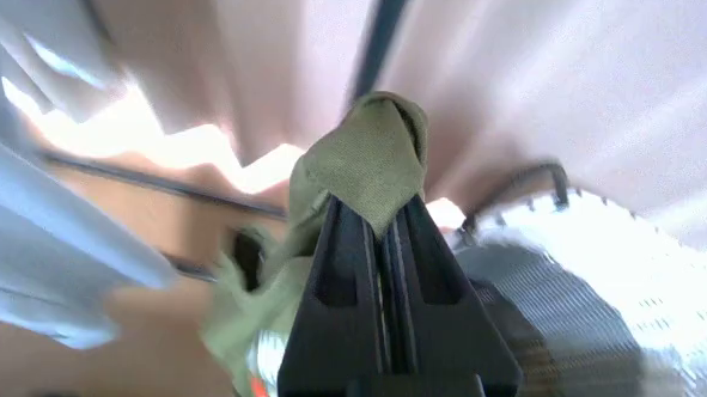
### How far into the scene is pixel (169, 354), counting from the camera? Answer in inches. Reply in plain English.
Pixel (169, 354) sits 27.0 inches from the camera.

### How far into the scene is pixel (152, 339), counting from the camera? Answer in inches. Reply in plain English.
Pixel (152, 339) sits 27.1 inches from the camera.

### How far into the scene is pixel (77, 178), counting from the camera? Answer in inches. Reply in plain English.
Pixel (77, 178) sits 30.0 inches from the camera.

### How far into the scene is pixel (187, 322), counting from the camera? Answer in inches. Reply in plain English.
Pixel (187, 322) sits 28.1 inches from the camera.

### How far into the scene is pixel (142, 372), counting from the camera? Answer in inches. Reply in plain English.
Pixel (142, 372) sits 26.2 inches from the camera.

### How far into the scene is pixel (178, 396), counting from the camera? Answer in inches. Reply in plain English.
Pixel (178, 396) sits 26.3 inches from the camera.

